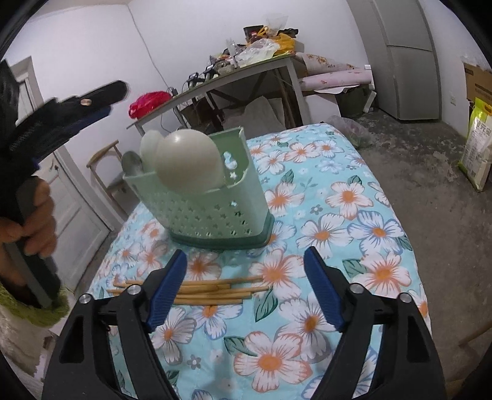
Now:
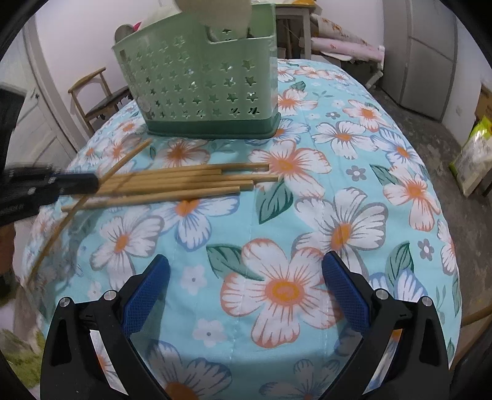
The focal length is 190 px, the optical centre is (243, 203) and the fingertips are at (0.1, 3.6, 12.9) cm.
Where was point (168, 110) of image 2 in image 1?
[183, 229]
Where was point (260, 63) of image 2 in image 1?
[242, 200]
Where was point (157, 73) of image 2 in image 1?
[167, 207]
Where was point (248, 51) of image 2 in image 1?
[231, 195]
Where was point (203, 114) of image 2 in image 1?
[211, 235]
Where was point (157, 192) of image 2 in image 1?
[188, 300]
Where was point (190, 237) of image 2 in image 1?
[213, 331]
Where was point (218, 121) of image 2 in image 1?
[223, 238]
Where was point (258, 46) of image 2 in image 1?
[237, 190]
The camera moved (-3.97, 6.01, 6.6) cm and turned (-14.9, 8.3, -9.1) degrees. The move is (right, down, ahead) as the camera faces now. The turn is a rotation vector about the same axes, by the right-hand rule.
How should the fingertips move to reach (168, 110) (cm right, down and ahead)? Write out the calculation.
In image 1: (183, 229)
Lens distortion: too large to triangulate
Depth ≈ 18.6 cm
Right of the camera ≈ -8.6 cm
Down from the camera ≈ -10.7 cm
Offset = (right, down, depth) - fingertips = (-8.6, -10.7, 18.6) - (0.1, 3.6, 12.9) = (-8.7, -14.3, 5.7) cm
Is that point where the fingertips would close? no
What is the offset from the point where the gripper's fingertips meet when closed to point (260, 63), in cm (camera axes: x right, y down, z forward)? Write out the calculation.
In image 1: (242, 200)
Lens distortion: too large to triangulate
Depth ≈ 12.5 cm
Right of the camera ≈ 1.4 cm
Down from the camera ≈ -11.6 cm
Offset = (right, down, depth) - fingertips = (1.4, -11.6, 12.5) - (0.1, 3.6, 12.9) = (1.3, -15.2, -0.4) cm
Is that point where the fingertips would close? no
